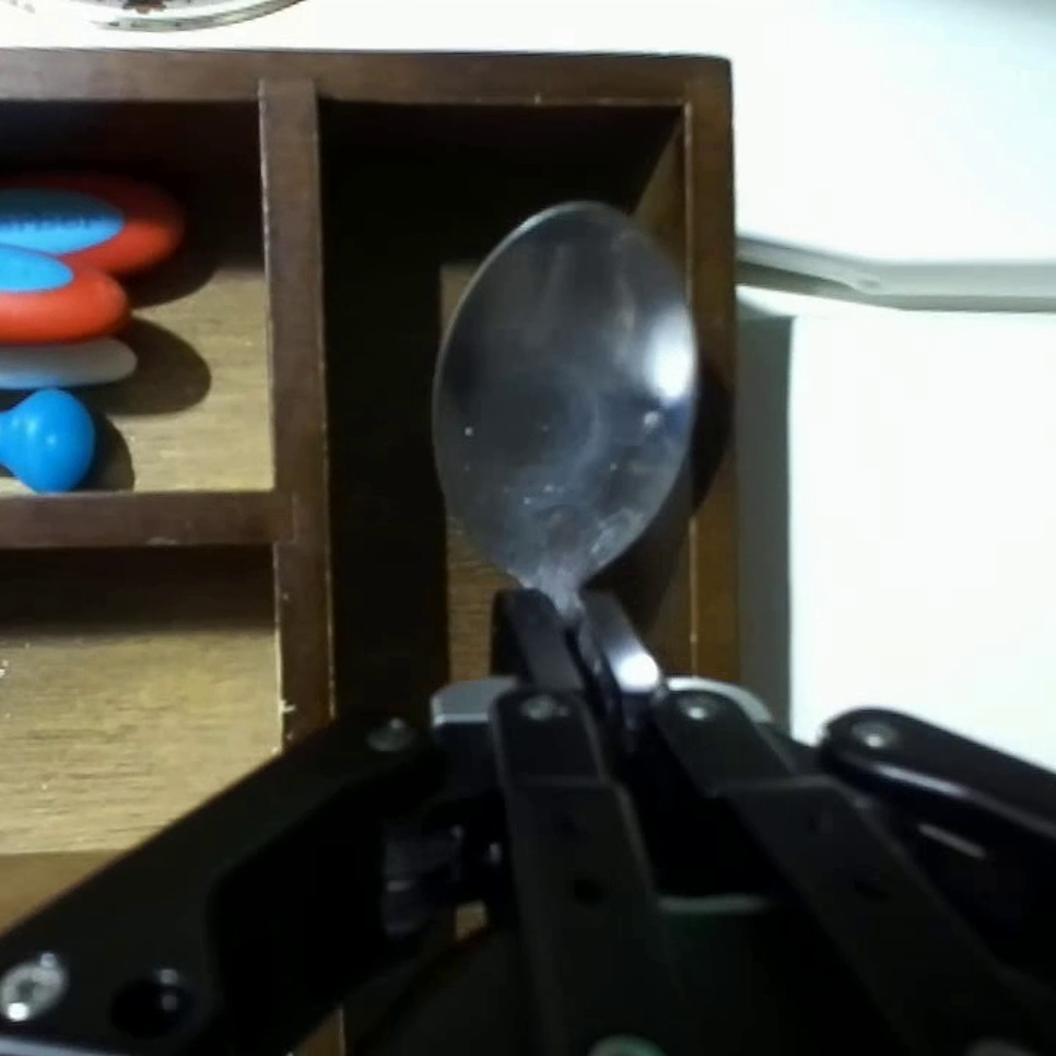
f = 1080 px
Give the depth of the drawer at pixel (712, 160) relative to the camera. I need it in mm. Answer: That's 177 millimetres.
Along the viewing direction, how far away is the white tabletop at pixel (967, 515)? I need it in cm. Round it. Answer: The depth is 24 centimetres.
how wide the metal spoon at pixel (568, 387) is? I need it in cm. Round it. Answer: The metal spoon at pixel (568, 387): about 5 centimetres.
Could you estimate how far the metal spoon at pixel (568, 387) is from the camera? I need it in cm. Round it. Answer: 17 centimetres, roughly.
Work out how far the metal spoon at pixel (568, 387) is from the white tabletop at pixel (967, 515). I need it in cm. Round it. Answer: I'd say 12 centimetres.
